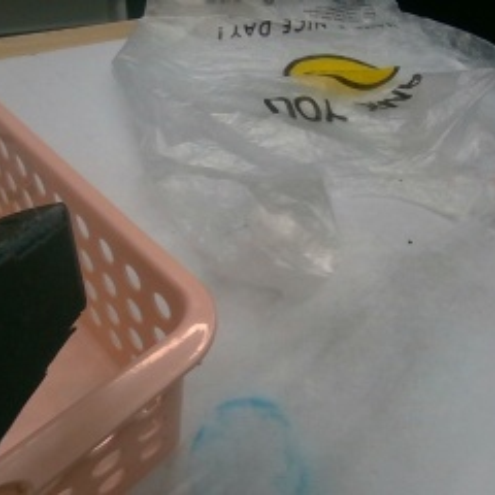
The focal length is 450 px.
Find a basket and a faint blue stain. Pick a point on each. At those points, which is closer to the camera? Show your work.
Basket: pixel (91, 436), depth ≈ 9.1 cm
Faint blue stain: pixel (246, 460), depth ≈ 17.2 cm
Compare the depths: 9.1 < 17.2
Closer to the camera: basket
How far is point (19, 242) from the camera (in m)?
0.068
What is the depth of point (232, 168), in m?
0.307
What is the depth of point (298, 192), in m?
0.300
